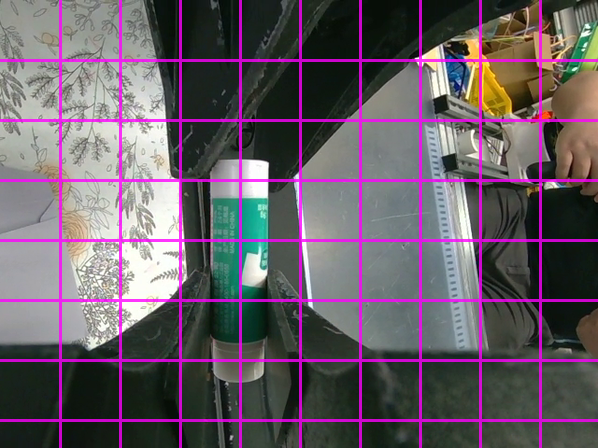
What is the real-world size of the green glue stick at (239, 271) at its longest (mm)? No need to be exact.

~74 mm.

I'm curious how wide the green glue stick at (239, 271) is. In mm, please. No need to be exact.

~19 mm.

